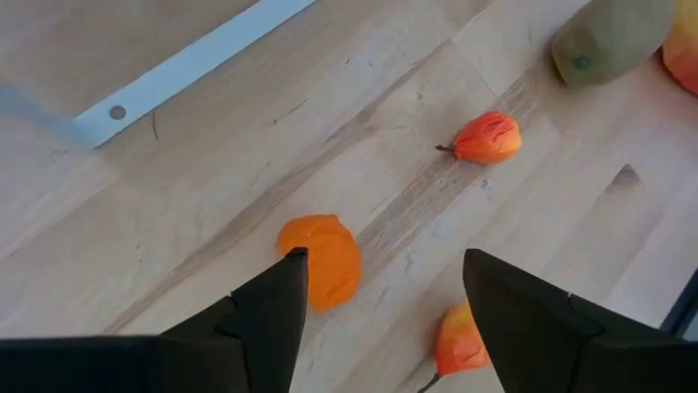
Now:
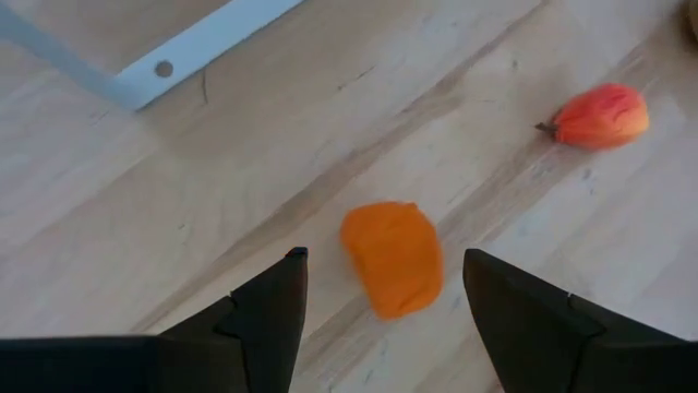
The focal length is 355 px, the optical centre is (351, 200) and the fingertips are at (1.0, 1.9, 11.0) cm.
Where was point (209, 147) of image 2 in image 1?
[161, 177]
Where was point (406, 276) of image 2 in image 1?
[329, 273]
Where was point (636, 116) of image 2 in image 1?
[510, 137]
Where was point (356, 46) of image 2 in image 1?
[288, 86]
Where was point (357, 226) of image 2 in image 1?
[291, 236]
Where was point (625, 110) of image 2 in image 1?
[502, 133]
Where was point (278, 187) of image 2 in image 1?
[224, 207]
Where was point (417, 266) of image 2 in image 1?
[338, 264]
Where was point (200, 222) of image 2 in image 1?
[155, 241]
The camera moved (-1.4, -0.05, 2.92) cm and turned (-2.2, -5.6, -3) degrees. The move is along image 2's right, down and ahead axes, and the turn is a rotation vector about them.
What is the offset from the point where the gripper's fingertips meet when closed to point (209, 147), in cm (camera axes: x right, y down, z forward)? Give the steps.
Match in image 1: (161, 177)
Lens distortion: small
Corrected for the turn = (161, 177) rotated by (2.2, 5.6, 3) degrees = (205, 156)
Shift in y = 156 − 147 = 9 px, too small to triangulate
Depth by eye ≈ 13.6 cm
Right of the camera = (x − centre x) × depth ÷ focal length = (209 − 351) × 13.6 ÷ 355 = -5.4 cm
Down from the camera = (y − centre y) × depth ÷ focal length = (147 − 200) × 13.6 ÷ 355 = -2.0 cm
Offset = (right, down, depth) − fingertips = (-5.4, -2.0, 13.6) − (1.0, 1.9, 11.0) = (-6.4, -3.9, 2.6) cm
Between the fingers? no
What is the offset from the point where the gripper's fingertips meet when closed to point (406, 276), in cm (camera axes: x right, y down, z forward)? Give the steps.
Match in image 1: (329, 273)
Lens distortion: small
Corrected for the turn = (329, 273) rotated by (2.2, 5.6, 3) degrees = (360, 258)
Shift in x = 360 − 406 = -46 px
Pixels from centre = 360 − 351 = 9 px
Depth = (focal length × move right − pixels from centre × move ahead) ÷ shift = (355 × (-1.4) − 9 × 2.92) ÷ (-46) = (-497 − 26.28) ÷ (-46) = -523.28 ÷ (-46) = 11.4 cm
Right of the camera = (x − centre x) × depth ÷ focal length = (406 − 351) × 11.4 ÷ 355 = 1.8 cm
Down from the camera = (y − centre y) × depth ÷ focal length = (276 − 200) × 11.4 ÷ 355 = 2.4 cm
Offset = (right, down, depth) − fingertips = (1.8, 2.4, 11.4) − (1.0, 1.9, 11.0) = (0.8, 0.5, 0.4) cm
Between the fingers? yes
